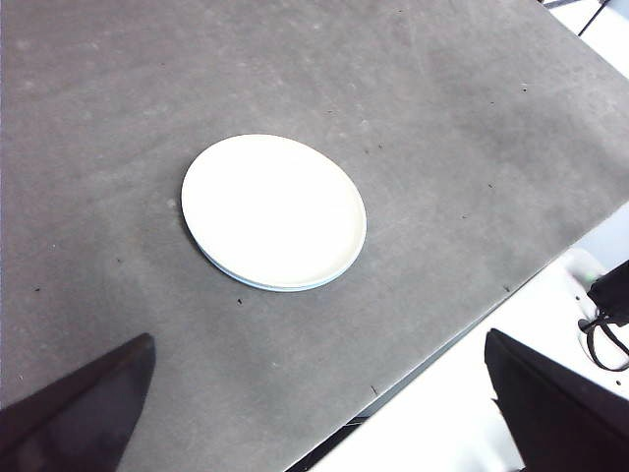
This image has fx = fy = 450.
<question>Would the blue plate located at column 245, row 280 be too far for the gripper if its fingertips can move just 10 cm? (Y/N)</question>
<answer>Y.</answer>
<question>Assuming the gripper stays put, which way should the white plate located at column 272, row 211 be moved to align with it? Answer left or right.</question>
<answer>Right.</answer>
